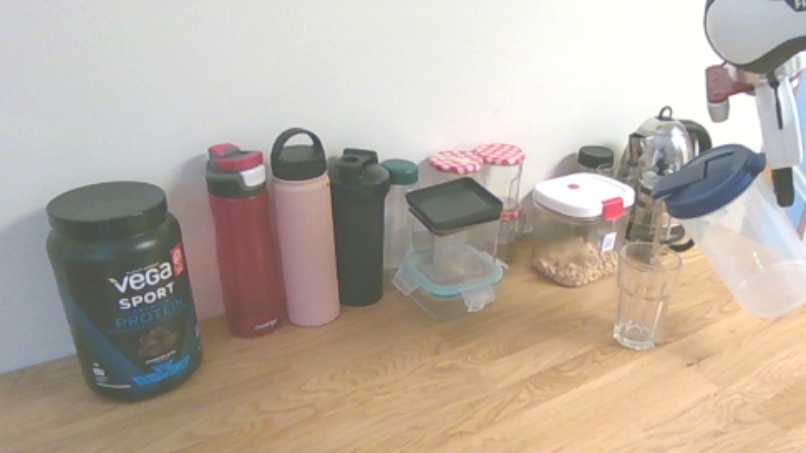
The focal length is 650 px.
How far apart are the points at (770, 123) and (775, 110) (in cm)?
1.9
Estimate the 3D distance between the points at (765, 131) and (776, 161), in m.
0.04
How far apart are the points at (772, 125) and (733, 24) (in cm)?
14.7
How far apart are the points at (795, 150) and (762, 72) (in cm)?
12.7
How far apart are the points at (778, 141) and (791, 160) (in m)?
0.03
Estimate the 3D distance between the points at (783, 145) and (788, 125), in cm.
2.1
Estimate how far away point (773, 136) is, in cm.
66.2
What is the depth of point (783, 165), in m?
0.68
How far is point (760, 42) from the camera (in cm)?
54.5
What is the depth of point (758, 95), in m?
0.68
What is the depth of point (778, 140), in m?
0.66
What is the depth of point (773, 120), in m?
0.66
